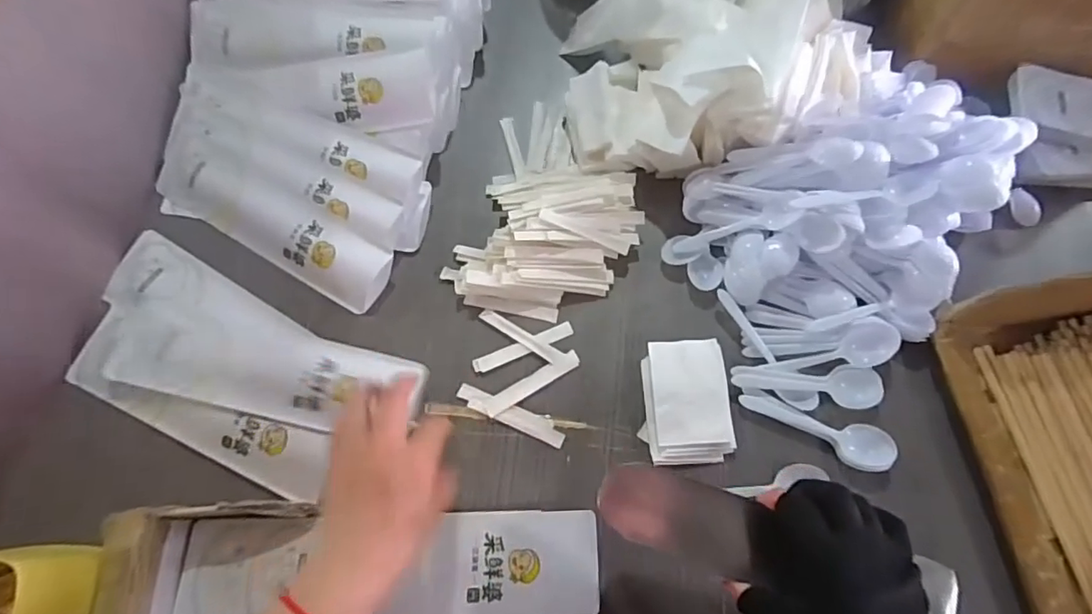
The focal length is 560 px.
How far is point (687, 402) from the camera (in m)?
0.49
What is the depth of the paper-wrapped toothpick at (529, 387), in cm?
52.2
